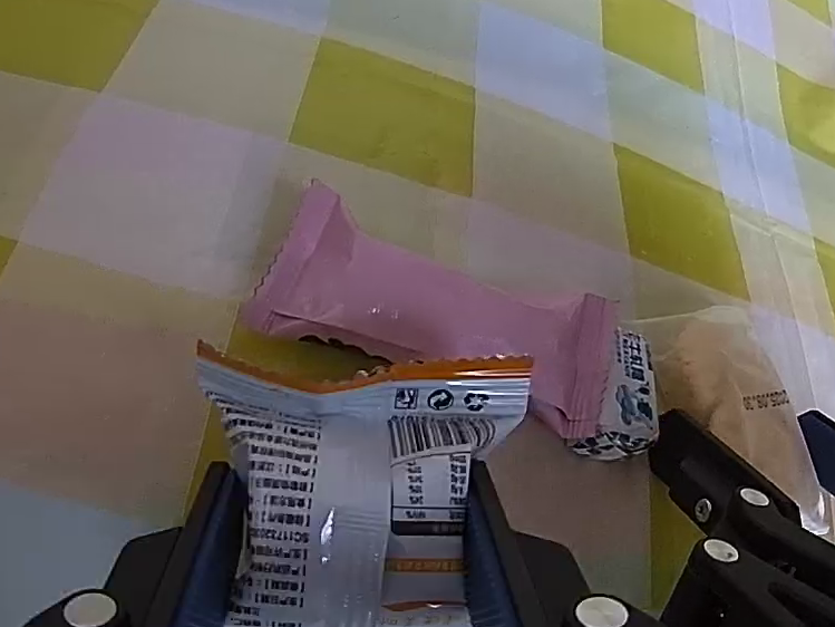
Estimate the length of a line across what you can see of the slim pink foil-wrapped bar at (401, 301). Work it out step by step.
Physical size ≈ 8.4 cm
Edges: (278, 252), (605, 384)
Size in pixels = √((605 - 278)² + (384 - 252)²) = 353 px
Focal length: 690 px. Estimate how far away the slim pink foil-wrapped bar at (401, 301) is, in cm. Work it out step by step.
Depth = focal length × physical size / size in pixels = 690 × 8.4 / 353 = 16.4 cm
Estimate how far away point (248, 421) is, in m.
0.11
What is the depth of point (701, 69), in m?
0.28
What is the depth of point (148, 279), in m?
0.16
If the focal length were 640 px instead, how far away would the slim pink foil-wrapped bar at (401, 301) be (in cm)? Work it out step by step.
Depth = focal length × physical size / size in pixels = 640 × 8.4 / 353 = 15.2 cm
